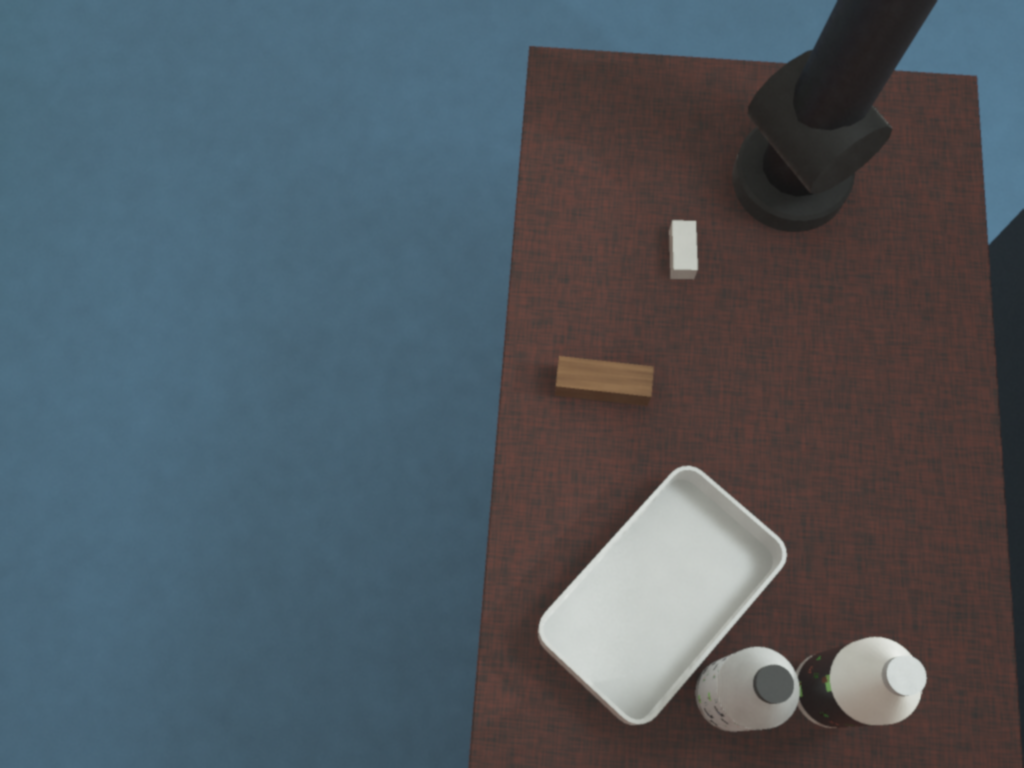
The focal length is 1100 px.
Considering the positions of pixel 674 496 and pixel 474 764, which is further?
pixel 674 496

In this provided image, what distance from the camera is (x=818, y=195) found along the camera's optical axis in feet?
3.84

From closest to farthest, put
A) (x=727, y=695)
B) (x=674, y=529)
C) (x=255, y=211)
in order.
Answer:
(x=727, y=695) → (x=674, y=529) → (x=255, y=211)

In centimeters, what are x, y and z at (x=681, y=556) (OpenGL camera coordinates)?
(16.7, -17.0, -108.1)

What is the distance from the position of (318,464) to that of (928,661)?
115.0 centimetres

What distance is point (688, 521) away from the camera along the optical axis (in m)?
1.09

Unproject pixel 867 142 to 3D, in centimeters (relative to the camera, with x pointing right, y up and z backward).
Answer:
(34.5, 23.4, -106.4)

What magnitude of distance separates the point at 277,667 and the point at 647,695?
0.95 metres

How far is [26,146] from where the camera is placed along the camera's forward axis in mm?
2123

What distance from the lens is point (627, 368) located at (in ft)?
3.65

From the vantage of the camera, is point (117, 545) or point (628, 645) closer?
point (628, 645)

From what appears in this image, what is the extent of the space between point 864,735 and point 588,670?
0.27 metres

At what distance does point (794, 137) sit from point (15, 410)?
4.878 feet

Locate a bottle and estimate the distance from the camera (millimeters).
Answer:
(748, 690), 890 millimeters

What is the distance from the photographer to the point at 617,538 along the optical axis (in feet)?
3.43

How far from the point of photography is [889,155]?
1.23 meters

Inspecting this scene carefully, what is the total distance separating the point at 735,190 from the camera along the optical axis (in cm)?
120.3

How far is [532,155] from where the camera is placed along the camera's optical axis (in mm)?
1225
